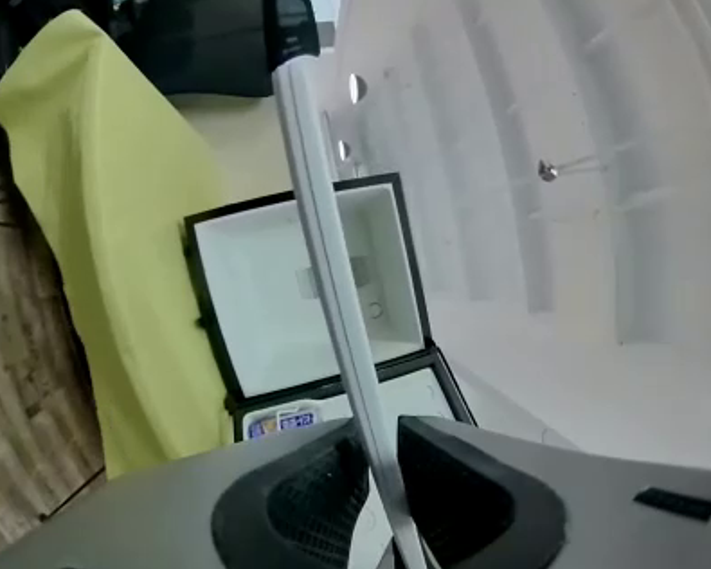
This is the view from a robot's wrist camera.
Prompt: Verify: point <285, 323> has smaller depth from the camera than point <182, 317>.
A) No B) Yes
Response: A) No

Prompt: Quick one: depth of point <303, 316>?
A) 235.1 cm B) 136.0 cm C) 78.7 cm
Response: C) 78.7 cm

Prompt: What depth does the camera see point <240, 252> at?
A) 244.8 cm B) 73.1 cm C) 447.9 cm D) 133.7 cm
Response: B) 73.1 cm

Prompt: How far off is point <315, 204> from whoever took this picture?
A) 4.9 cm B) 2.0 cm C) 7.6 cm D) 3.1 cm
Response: C) 7.6 cm

